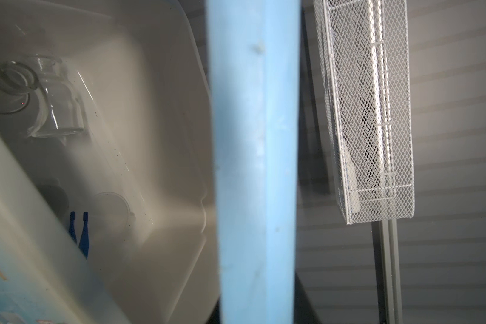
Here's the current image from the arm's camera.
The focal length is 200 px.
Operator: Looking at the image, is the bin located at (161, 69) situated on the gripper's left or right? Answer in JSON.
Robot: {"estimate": "left"}
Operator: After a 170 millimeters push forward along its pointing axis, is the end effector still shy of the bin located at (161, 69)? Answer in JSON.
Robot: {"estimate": true}
